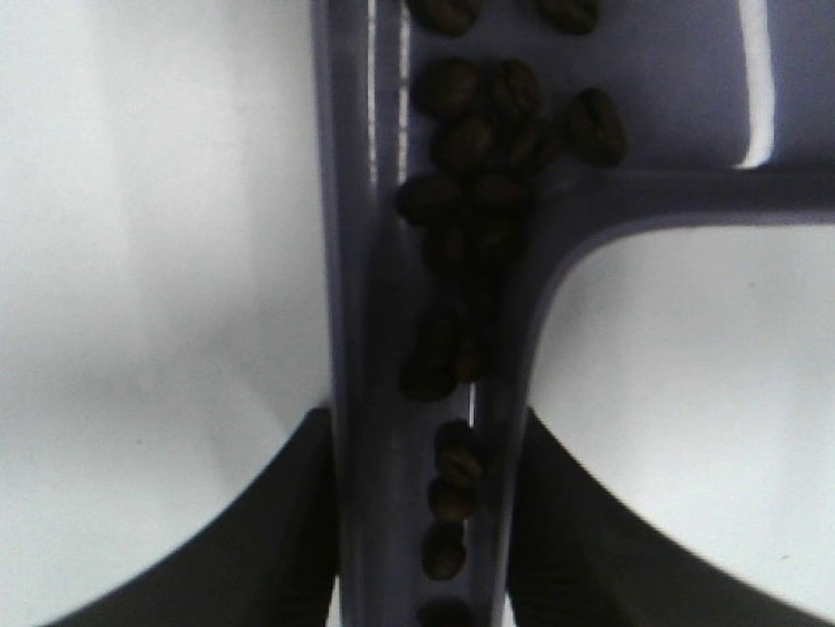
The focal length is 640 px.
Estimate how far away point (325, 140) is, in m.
0.101
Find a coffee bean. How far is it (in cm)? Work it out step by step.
Pixel: (595, 136)
Edge pixels: (581, 93), (605, 166)
Size in pixels = sqrt((605 - 581)^2 + (166 - 93)^2) = 77 px
True size ≈ 1.2 cm
Depth = focal length * true size / size in pixels = 640 * 1.2 / 77 = 10.0 cm
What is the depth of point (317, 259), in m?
0.116
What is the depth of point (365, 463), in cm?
11.9
